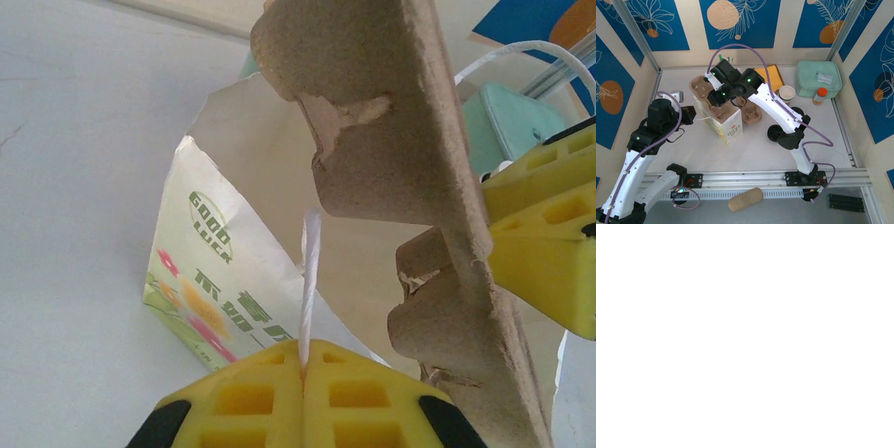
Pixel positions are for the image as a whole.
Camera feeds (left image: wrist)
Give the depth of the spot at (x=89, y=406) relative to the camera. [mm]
306 mm.
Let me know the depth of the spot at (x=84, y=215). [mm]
Its depth is about 371 mm.
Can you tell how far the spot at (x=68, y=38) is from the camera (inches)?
I'd say 18.0 in.
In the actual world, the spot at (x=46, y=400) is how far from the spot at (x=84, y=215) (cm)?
It comes to 16.9 cm.
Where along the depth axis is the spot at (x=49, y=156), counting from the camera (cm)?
Depth: 38.2 cm.
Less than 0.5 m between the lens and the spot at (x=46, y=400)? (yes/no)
Yes.
